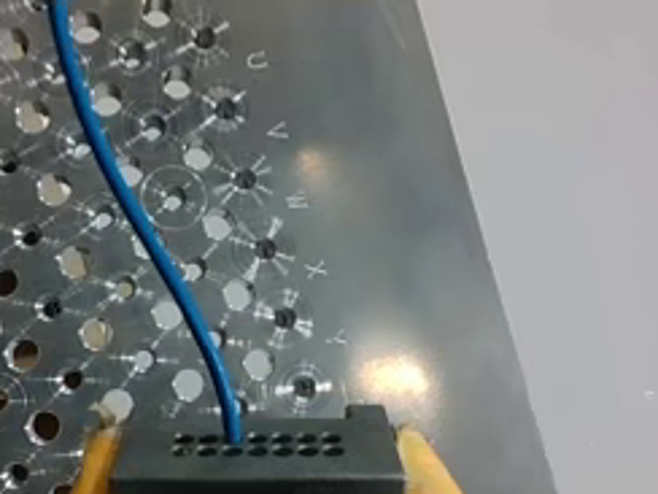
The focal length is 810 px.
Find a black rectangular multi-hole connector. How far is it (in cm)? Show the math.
Location: (306, 484)
Opposite edges: (111, 475), (400, 471)
Size in pixels = √((400 - 111)² + (475 - 471)²) = 289 px
Physical size ≈ 3.7 cm
Depth = focal length × physical size / size in pixels = 810 × 3.7 / 289 = 10.4 cm
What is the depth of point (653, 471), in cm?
24.1
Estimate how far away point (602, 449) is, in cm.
23.9
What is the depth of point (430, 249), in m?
0.229
